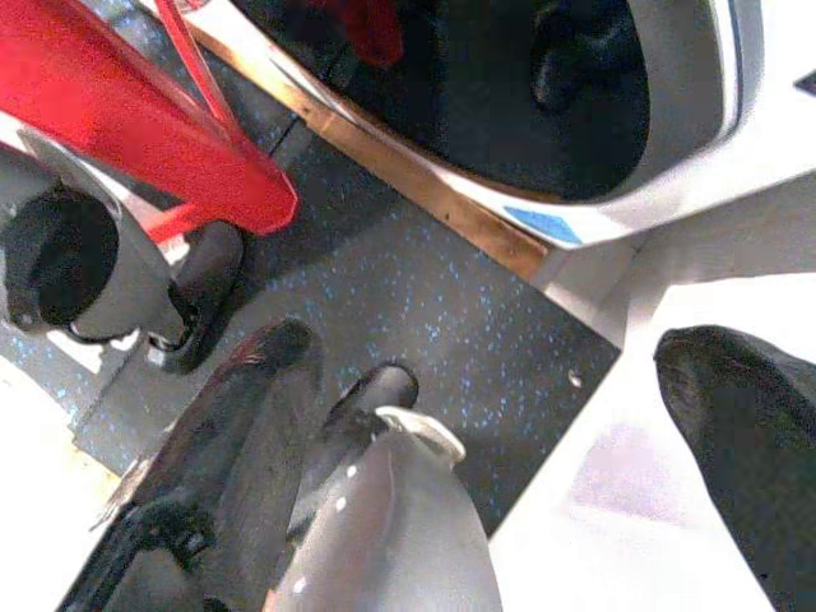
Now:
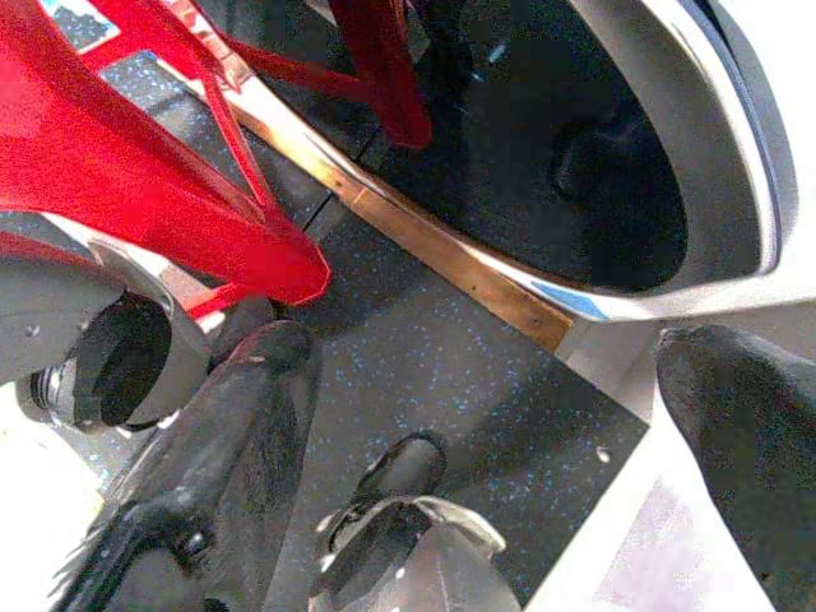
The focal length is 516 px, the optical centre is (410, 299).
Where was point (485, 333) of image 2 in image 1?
[457, 261]
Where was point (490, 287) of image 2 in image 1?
[463, 216]
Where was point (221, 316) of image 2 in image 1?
[185, 247]
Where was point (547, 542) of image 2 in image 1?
[519, 465]
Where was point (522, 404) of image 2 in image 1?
[494, 331]
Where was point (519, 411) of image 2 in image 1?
[491, 337]
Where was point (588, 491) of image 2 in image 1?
[560, 415]
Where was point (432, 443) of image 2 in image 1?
[405, 370]
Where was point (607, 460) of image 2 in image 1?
[579, 385]
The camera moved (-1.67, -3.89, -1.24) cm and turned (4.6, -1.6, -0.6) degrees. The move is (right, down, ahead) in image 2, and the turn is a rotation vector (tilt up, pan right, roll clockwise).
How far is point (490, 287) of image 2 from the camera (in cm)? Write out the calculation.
Same point in image 1: (463, 216)
Lens distortion: small
With the camera's turn undone = (463, 216) rotated by (-4.6, 1.6, 0.6) degrees = (478, 258)
Parallax in y = 258 − 287 = -29 px
Pixels from centre = 258 − 299 = -41 px
Depth = (focal length × move down − pixels from centre × move ahead) / parallax = (516 × (-3.89) − (-41) × (-1.24)) / (-29) = (-2007.24 − 50.84) / (-29) = -2058.08 / (-29) = 71.0 cm
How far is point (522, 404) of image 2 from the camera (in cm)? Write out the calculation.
Same point in image 1: (494, 331)
Lens distortion: small
With the camera's turn undone = (494, 331) rotated by (-4.6, 1.6, 0.6) degrees = (509, 374)
Parallax in y = 374 − 404 = -30 px
Pixels from centre = 374 − 299 = 75 px
Depth = (focal length × move down − pixels from centre × move ahead) / parallax = (516 × (-3.89) − 75 × (-1.24)) / (-30) = (-2007.24 − (-93)) / (-30) = -1914.24 / (-30) = 63.8 cm
